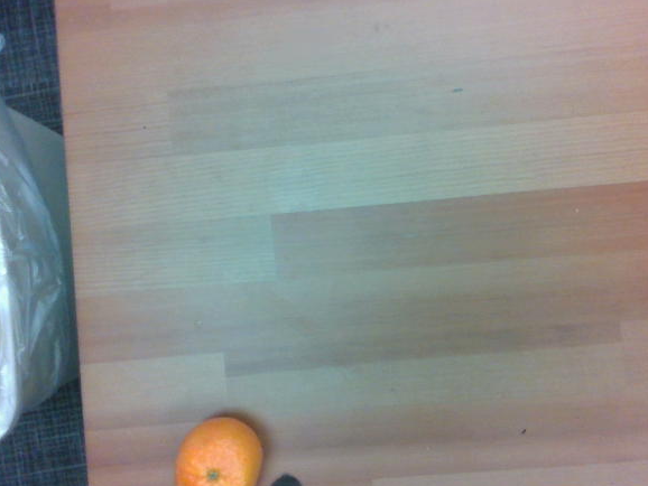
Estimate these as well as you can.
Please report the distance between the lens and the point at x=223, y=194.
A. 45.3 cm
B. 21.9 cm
A
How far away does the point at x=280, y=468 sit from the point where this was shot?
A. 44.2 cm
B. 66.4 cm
A
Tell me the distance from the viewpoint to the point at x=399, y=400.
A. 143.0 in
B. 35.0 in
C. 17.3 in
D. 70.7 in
C
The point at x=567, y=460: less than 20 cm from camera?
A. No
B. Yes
A
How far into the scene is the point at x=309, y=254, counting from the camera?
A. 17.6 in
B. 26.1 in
A
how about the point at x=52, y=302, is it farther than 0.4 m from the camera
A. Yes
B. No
A
